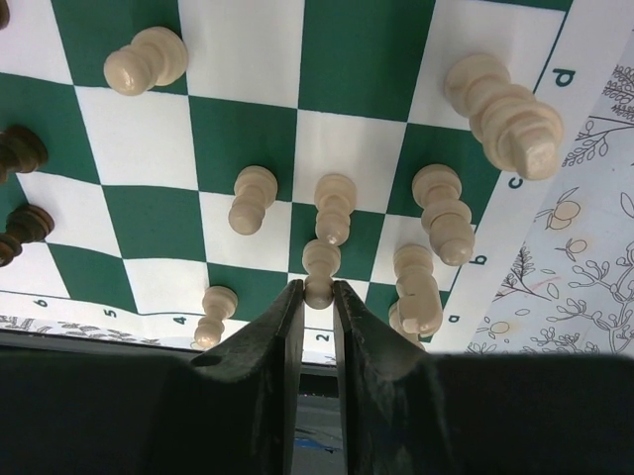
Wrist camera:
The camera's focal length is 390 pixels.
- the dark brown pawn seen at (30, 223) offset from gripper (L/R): 11.7 cm to the left.
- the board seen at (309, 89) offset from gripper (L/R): 0.2 cm to the left.
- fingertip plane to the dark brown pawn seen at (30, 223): 2.6 cm.
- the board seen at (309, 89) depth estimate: 12.6 cm.
